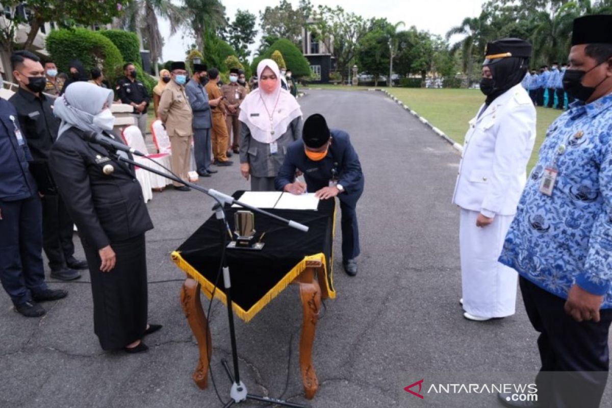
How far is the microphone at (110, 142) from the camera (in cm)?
206.8
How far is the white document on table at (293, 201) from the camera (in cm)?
321.5
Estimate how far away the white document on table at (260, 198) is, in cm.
327.5
